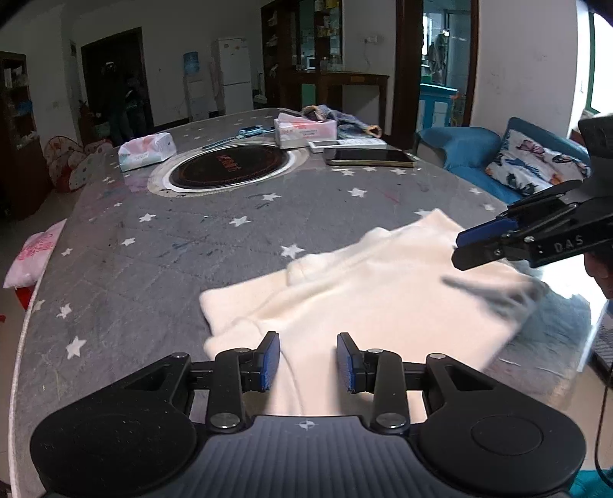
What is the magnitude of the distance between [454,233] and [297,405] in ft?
0.787

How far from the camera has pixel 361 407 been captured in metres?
0.144

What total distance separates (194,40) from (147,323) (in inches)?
196.11

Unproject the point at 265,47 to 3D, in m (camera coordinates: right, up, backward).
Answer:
(-0.712, 3.712, -3.653)

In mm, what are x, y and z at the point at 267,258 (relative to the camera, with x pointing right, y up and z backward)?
(-40, 11, -277)

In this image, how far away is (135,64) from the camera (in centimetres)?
290.3

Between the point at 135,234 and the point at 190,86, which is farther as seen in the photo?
the point at 190,86

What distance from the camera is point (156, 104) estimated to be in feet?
11.558

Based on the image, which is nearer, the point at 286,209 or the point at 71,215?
the point at 286,209

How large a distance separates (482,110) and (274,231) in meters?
2.111

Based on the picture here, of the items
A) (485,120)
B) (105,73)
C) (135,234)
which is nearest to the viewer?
(135,234)

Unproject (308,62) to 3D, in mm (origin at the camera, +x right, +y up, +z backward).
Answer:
(-2, 3118, -3471)

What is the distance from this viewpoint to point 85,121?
2.627m

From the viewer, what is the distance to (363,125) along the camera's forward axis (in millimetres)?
570

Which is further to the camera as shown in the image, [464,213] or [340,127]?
[340,127]

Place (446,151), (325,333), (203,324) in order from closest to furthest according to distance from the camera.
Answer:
(325,333), (203,324), (446,151)

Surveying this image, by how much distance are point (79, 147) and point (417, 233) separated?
13.466 feet

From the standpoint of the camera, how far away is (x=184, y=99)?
3.717 meters

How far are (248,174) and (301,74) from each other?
2331 mm

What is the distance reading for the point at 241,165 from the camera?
0.494 m

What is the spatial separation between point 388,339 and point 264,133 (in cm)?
64.2

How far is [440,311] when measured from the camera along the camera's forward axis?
0.199 meters

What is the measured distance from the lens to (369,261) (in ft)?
0.793
